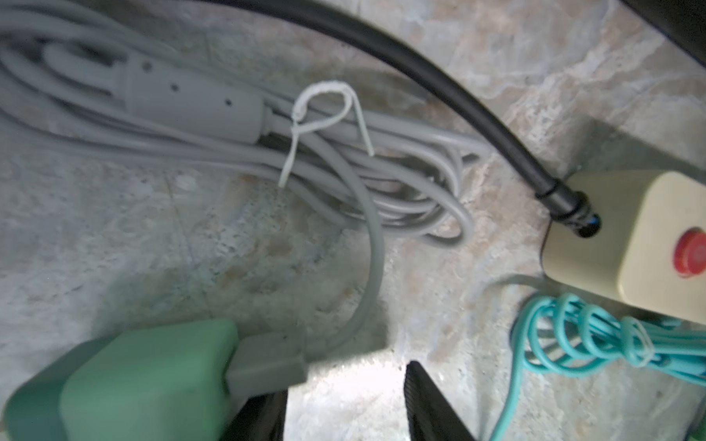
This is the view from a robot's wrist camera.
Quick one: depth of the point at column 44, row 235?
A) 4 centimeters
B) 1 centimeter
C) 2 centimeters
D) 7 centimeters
D
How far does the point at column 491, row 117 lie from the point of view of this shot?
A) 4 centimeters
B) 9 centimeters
B
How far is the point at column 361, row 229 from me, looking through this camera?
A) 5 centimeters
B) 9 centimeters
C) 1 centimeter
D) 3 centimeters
B
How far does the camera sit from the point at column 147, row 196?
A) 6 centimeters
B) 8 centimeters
B
